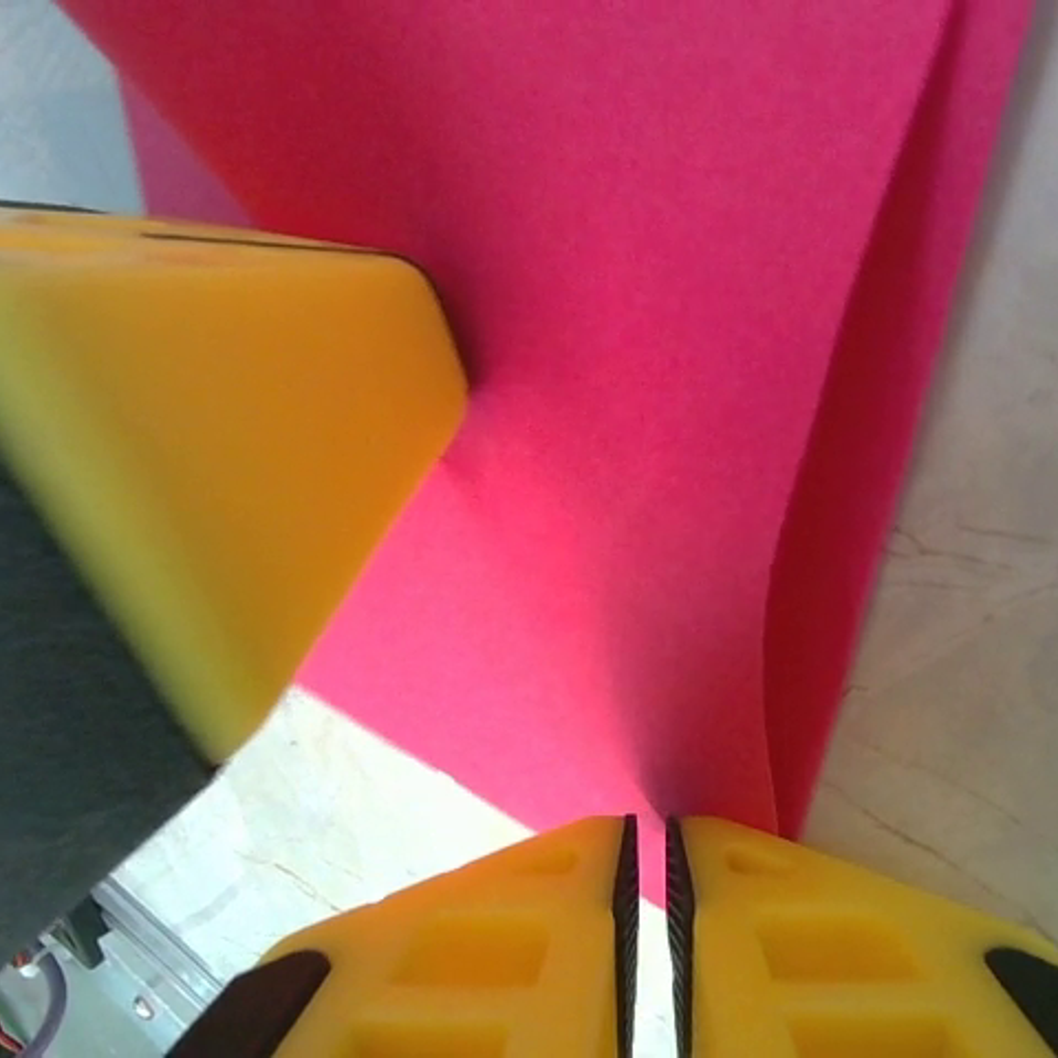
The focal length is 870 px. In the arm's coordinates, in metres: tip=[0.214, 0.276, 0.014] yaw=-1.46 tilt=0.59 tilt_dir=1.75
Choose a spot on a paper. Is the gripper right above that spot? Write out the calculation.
Paper: pixel (684, 219)
Going straight down, the gripper lands at: (670, 835)
Offset right in the image ≈ 0.002 m
Offset up in the image ≈ 0.065 m
Image right, in the arm's axes = (cos(yaw), sin(yaw)) = (cos(-1.46), sin(-1.46)) = (0.111, -0.994)
Image up, in the arm's axes = (-sin(yaw), cos(yaw)) = (0.994, 0.111)
Move = offset right × image right + offset up × image up = 0.002 × (0.111, -0.994) + 0.065 × (0.994, 0.111) = (0.065, 0.005) m
Target = tip + move = (0.214, 0.276) + (0.065, 0.005) = (0.279, 0.281) m
Distance to move = √(0.065² + 0.005²) = 0.065 m
Lined up (within 0.02 m)? 0.065 ≥ 0.02, so no
